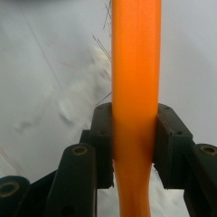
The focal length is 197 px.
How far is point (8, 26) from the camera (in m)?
0.263
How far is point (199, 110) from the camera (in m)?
0.231
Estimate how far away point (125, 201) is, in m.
0.102
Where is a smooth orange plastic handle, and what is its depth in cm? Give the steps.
Pixel: (135, 90)
Edge pixels: (112, 108), (157, 108)
Span in the image = 157 - 112 = 45 px
Real span ≈ 2.1 cm
Depth = focal length * real span / span in the image = 197 * 2.1 / 45 = 9.2 cm
